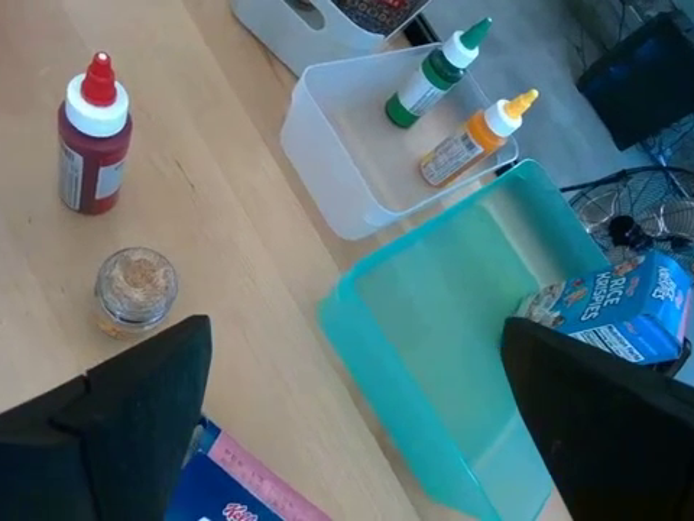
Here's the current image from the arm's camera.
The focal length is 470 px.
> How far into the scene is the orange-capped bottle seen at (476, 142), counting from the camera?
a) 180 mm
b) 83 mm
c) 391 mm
c) 391 mm
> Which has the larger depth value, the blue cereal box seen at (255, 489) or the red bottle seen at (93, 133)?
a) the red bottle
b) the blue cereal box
a) the red bottle
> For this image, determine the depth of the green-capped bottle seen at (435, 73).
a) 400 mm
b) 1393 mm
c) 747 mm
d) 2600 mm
a) 400 mm
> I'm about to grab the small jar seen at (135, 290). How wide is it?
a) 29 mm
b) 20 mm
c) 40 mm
c) 40 mm
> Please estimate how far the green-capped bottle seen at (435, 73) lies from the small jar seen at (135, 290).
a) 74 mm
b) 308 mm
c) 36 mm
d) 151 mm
b) 308 mm
